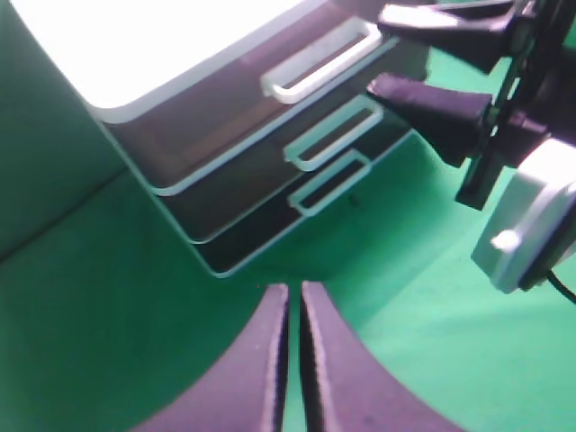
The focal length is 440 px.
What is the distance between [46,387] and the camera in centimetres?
49.4

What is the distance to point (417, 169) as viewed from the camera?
0.583 meters

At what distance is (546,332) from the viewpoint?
454 millimetres

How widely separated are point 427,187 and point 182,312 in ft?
1.112

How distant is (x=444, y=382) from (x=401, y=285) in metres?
0.106

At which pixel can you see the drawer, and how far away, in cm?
[225,77], 33.5 cm

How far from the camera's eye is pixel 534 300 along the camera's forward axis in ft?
1.552

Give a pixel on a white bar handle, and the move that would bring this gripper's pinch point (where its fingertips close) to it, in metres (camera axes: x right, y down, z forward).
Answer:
[319, 61], offset (0.023, -0.146, 0.242)

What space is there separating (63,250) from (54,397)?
185mm

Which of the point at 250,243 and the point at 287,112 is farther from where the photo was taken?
the point at 250,243

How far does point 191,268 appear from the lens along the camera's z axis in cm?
55.2

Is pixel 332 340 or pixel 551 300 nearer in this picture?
pixel 332 340

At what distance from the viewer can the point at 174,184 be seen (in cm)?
37.5

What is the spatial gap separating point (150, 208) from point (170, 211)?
21.9cm

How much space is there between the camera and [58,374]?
0.500m

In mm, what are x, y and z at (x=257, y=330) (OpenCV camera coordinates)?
(-6, 27, 91)

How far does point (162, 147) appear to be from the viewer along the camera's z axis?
34.3 centimetres

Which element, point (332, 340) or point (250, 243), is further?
point (250, 243)

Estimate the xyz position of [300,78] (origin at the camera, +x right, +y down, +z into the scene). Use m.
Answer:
(0.010, -0.098, 0.355)
